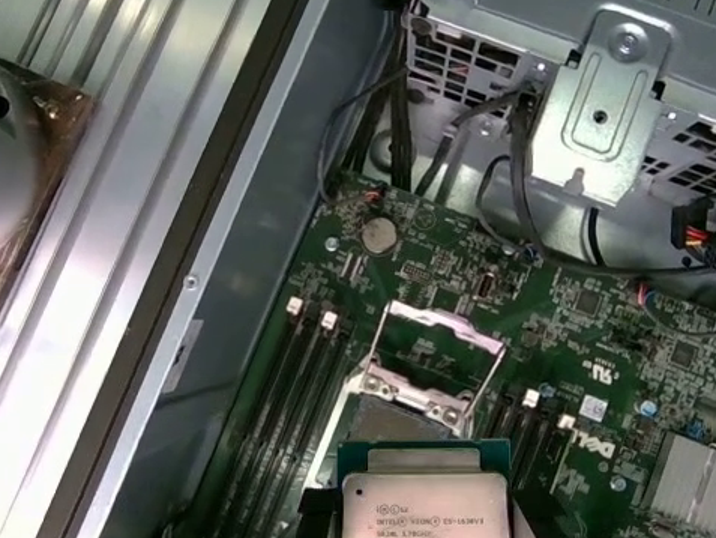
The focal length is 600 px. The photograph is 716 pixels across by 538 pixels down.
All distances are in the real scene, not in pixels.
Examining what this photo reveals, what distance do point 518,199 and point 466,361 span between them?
102 mm

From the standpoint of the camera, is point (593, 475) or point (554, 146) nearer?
point (554, 146)

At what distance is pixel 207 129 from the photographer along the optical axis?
373 millimetres

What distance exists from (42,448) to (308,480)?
6.56 inches

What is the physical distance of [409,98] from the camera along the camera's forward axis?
36.0 cm

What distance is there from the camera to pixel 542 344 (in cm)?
32.8

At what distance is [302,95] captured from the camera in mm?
224

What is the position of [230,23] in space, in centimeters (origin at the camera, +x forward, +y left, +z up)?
(37.9, 8.1, 15.7)

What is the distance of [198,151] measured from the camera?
37.3cm

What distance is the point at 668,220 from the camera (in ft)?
1.122

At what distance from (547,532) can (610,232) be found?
25.7cm

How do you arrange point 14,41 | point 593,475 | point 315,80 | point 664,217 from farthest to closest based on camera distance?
point 14,41 → point 664,217 → point 593,475 → point 315,80

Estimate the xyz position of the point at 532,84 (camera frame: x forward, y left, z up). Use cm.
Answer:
(28.8, -8.6, 9.1)

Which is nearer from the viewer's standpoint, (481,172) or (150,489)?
(150,489)

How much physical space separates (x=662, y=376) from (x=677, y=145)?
12.6 cm

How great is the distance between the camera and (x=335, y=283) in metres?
0.341

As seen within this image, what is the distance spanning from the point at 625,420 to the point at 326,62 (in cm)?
24.4

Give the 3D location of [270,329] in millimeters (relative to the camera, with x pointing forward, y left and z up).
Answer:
(338, 49, -34)

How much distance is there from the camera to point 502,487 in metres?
0.146

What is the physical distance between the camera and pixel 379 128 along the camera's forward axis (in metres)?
0.364

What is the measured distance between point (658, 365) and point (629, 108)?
148 millimetres

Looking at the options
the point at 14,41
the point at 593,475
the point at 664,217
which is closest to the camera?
the point at 593,475

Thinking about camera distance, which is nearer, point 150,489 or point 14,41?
point 150,489
